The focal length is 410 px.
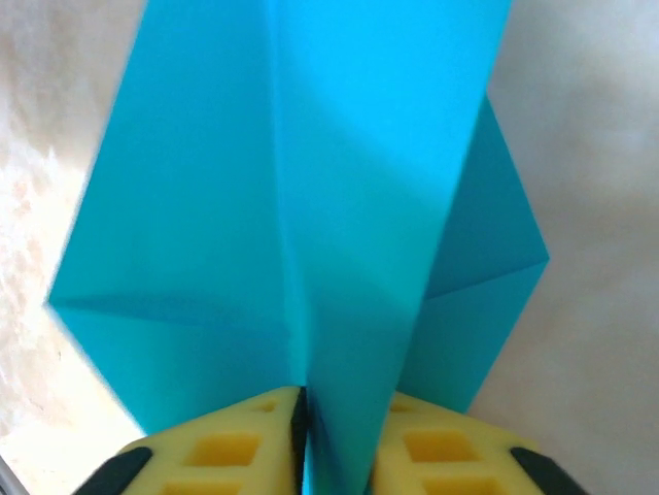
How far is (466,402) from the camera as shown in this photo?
0.270 ft

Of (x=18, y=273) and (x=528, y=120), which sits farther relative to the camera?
(x=18, y=273)

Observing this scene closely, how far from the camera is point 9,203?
0.180m

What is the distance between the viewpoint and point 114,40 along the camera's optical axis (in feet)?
0.417

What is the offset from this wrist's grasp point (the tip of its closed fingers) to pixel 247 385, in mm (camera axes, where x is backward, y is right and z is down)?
(-5, -21, -3)

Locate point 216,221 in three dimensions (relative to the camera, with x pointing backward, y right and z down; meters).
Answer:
(-0.093, -0.026, -0.007)

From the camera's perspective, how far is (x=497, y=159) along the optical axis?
0.242ft

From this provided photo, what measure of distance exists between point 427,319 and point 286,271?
0.111ft

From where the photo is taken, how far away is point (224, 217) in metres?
0.093

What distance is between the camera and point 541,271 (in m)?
0.073

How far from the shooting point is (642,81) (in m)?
0.063

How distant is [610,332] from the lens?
7.0 cm

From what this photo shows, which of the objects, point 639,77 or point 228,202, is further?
point 228,202

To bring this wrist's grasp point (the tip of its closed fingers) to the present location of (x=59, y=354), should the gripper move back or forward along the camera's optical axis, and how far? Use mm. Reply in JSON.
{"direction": "forward", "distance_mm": 82}

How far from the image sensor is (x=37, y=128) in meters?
0.159

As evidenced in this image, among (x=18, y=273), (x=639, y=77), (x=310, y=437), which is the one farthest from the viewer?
(x=18, y=273)

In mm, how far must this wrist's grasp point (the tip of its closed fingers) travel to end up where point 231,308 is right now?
32

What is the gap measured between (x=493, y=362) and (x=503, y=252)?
22 mm

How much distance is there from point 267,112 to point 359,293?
48 mm

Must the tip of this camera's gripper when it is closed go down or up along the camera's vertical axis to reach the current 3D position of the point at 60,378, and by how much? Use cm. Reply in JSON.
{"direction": "down", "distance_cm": 2.1}

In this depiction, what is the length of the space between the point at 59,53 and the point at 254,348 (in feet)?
0.433

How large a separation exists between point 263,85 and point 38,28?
11.9cm

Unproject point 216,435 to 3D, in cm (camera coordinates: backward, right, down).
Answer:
(-6.9, -1.9, 3.1)

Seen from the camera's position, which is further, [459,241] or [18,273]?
[18,273]

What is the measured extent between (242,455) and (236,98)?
72 millimetres

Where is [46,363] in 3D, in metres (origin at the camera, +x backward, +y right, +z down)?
(-0.182, -0.128, 0.051)

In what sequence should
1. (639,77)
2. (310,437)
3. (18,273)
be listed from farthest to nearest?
1. (18,273)
2. (310,437)
3. (639,77)
